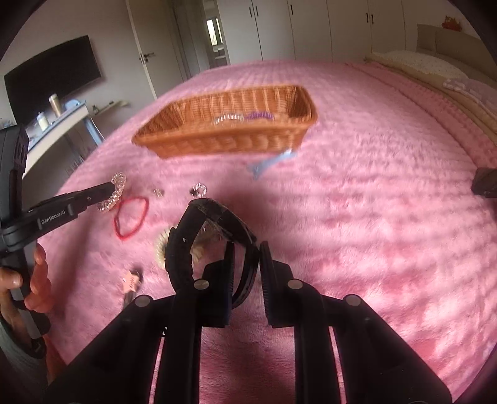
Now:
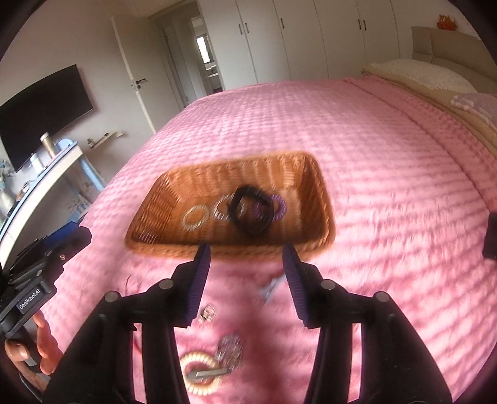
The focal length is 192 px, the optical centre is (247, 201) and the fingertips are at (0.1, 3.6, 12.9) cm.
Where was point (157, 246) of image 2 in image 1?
[160, 136]
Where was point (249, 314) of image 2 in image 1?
[238, 189]
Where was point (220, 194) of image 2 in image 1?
[221, 116]
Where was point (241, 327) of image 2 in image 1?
[230, 199]
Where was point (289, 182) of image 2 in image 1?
[282, 109]
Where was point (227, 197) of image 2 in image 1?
[227, 116]
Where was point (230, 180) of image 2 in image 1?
[230, 106]
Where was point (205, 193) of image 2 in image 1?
[208, 118]
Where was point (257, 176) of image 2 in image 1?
[255, 101]
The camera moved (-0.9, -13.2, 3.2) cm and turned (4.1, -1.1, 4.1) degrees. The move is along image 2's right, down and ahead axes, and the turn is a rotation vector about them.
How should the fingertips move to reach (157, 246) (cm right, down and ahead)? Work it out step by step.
Match in image 1: (160, 136)
Lens distortion: too large to triangulate
Depth by eye: about 22.4 cm
Right of the camera: about -11.6 cm
Down from the camera: about 5.8 cm
Offset = (right, down, depth) - fingertips = (-11.6, 5.8, 22.4) - (0.1, 3.6, 12.9) = (-11.7, 2.2, 9.5) cm
Would the fingertips close on that exact spot? no
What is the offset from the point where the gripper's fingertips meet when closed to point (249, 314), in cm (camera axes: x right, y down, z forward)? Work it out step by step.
Match in image 1: (238, 189)
Lens distortion: too large to triangulate
Depth by eye: about 19.8 cm
Right of the camera: about 0.2 cm
Down from the camera: about 13.3 cm
Offset = (right, down, depth) - fingertips = (0.2, 13.3, 19.8) - (0.1, 3.6, 12.9) = (0.1, 9.7, 6.9) cm
Would the fingertips close on that exact spot? no
